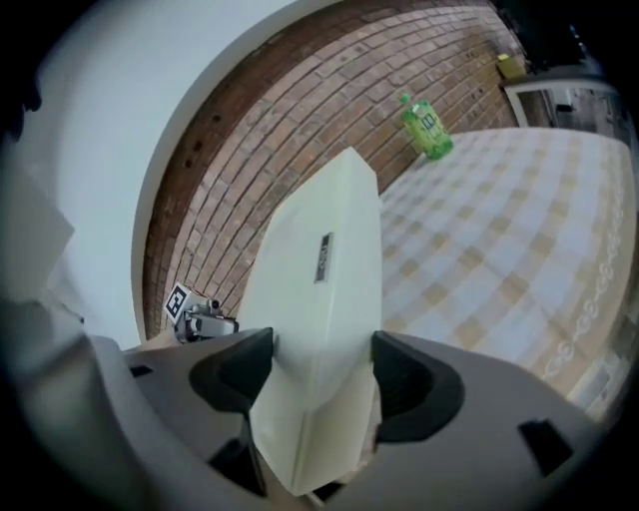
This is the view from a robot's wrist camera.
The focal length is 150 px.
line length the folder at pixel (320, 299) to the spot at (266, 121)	573 mm.
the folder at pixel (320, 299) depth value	78 mm.
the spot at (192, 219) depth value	490 mm.
